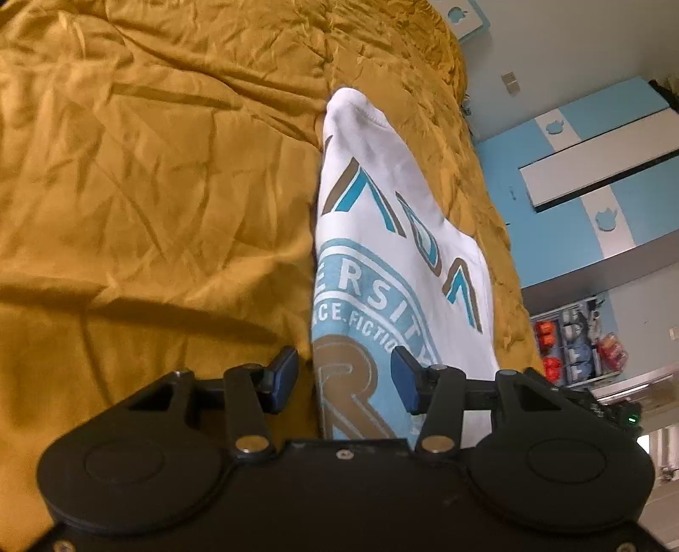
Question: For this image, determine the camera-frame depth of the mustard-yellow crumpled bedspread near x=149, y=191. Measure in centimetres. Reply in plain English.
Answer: Close to 12.4 centimetres.

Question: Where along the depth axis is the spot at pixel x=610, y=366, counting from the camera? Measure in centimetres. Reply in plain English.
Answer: It's roughly 135.1 centimetres from the lens.

